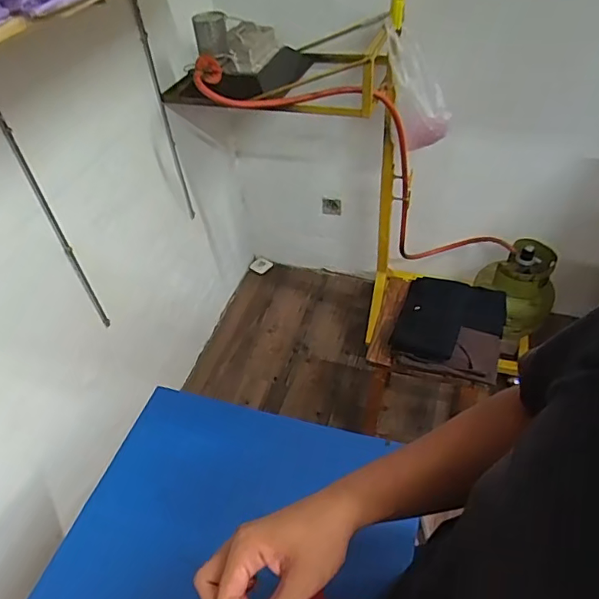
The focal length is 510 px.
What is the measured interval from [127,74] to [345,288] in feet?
3.901

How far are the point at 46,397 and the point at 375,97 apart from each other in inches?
43.34

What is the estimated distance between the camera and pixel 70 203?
116.5 centimetres

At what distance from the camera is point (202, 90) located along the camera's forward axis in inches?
48.47

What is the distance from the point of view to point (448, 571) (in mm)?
376

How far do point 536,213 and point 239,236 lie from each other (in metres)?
1.076

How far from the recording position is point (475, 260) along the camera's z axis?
6.356 ft

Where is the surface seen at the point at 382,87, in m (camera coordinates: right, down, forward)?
(0.214, -0.551, 1.317)

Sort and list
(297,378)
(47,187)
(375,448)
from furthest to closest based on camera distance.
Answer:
(297,378), (47,187), (375,448)

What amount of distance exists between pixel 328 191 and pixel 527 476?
5.359 feet

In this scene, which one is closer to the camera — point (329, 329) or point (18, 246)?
point (18, 246)

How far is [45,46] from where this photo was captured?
3.231ft

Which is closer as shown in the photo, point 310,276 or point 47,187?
point 47,187

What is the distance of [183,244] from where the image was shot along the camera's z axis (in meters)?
1.654

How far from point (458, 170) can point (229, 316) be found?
1.036 meters

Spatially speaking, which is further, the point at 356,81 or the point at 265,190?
the point at 265,190

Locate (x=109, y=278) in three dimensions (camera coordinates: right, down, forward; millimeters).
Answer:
(-498, -55, 1329)

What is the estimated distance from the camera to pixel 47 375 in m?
1.236

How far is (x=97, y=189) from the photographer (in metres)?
1.255

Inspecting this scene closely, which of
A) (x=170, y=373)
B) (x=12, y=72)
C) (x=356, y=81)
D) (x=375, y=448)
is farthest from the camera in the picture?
(x=170, y=373)

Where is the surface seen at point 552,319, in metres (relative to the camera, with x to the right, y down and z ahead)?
(0.974, 0.078, 1.954)

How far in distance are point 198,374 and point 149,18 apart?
1.156m

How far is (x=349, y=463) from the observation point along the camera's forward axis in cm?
79.9
